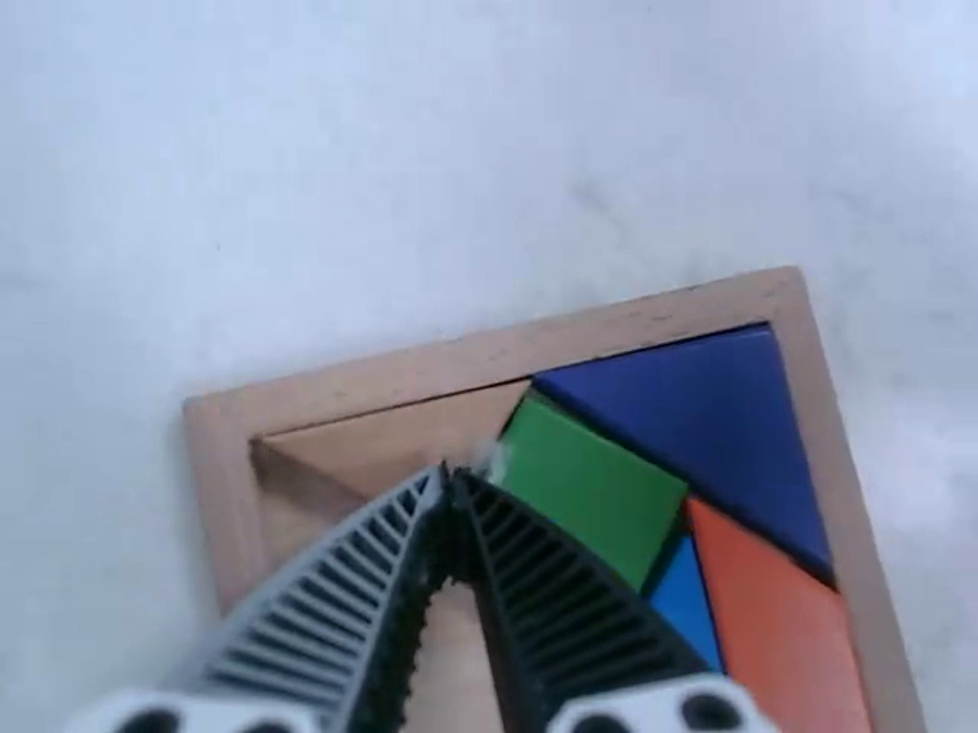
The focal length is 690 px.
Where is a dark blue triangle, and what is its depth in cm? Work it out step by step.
Location: (700, 405)
Opposite edges: (684, 477), (776, 340)
Apparent size = √((776 − 684)² + (477 − 340)²) = 165 px
Actual size ≈ 3.2 cm
Depth = focal length × actual size / apparent size = 690 × 3.2 / 165 = 13.4 cm
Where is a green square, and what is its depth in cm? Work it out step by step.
Location: (613, 500)
Opposite edges: (505, 445), (664, 538)
Apparent size = √((664 − 505)² + (538 − 445)²) = 184 px
Actual size ≈ 3.4 cm
Depth = focal length × actual size / apparent size = 690 × 3.4 / 184 = 12.8 cm
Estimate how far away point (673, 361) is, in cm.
13.1
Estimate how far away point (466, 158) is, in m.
0.143
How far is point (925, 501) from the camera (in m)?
0.143
